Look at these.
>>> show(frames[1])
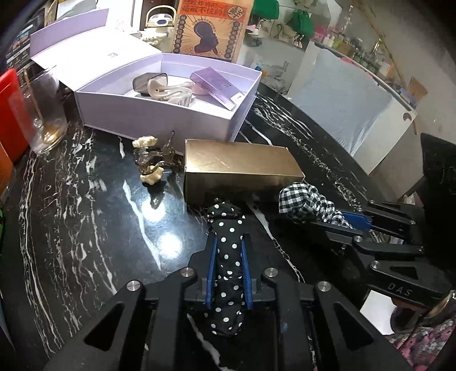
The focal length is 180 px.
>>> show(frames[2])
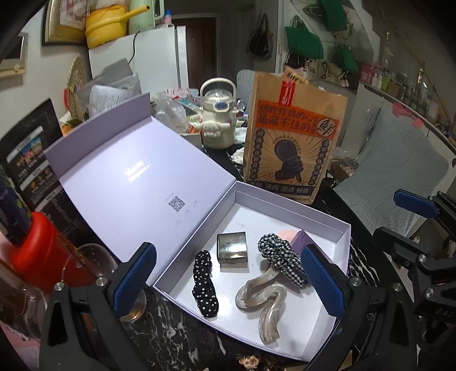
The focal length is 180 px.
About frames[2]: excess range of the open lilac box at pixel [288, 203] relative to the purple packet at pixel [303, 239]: 43 mm.
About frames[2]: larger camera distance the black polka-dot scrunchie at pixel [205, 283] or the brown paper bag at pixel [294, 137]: The brown paper bag.
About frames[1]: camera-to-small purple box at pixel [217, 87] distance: 230 mm.
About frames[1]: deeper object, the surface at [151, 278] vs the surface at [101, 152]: The surface at [101, 152].
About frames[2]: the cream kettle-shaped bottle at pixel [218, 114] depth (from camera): 402 mm.
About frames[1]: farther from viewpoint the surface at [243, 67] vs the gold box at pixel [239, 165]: The surface at [243, 67].
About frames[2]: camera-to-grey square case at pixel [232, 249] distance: 239 mm.
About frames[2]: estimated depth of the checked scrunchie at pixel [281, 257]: 209 mm.
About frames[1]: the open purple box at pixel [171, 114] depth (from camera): 142 mm.
